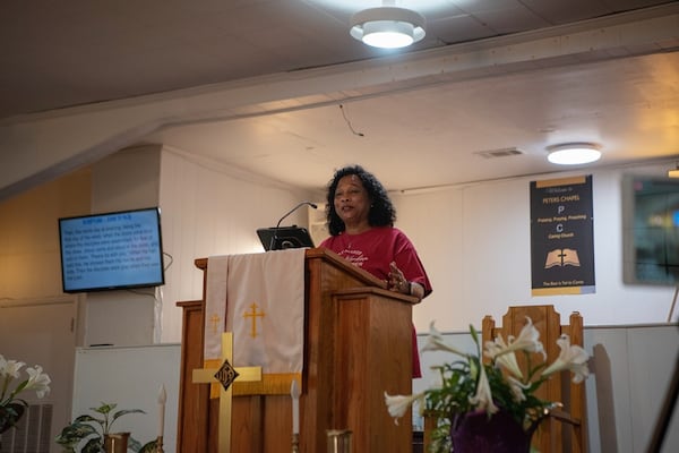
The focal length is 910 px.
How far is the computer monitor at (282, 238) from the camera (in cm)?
394.3
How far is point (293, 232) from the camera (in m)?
3.920
